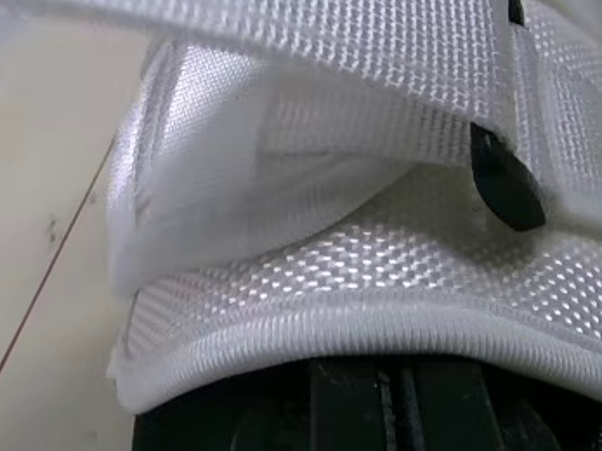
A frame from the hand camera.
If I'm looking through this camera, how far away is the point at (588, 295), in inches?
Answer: 3 in
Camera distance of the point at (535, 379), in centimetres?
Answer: 7 cm
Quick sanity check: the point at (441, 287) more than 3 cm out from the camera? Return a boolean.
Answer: true
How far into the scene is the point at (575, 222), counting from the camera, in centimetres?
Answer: 8 cm
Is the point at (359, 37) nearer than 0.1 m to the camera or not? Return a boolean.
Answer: true
